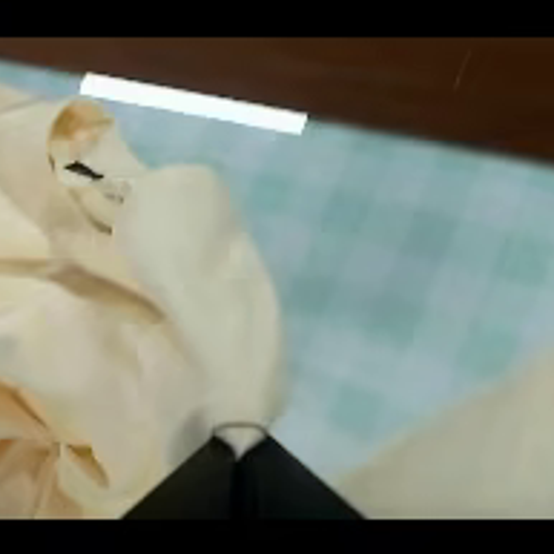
Measured from the camera, the closer of the spot at (x=302, y=498) and the spot at (x=328, y=208) is the spot at (x=302, y=498).
Straight-line distance, the spot at (x=328, y=208) to the spot at (x=475, y=239): 12 cm.
The straight-line distance between the spot at (x=420, y=176) and the spot at (x=302, y=498) is 45 cm.
Measured in 3D, the distance from the spot at (x=417, y=176) to the spot at (x=254, y=202) is 14 cm.
From the viewpoint of this photo, the spot at (x=417, y=176) is 56 cm away.
Seen from the camera, the spot at (x=254, y=202) lies at a depth of 60 cm.
As far as I can tell, the spot at (x=475, y=239) is 52 cm from the camera.
Seen from the camera, the spot at (x=457, y=165) lies at a depth of 55 cm.
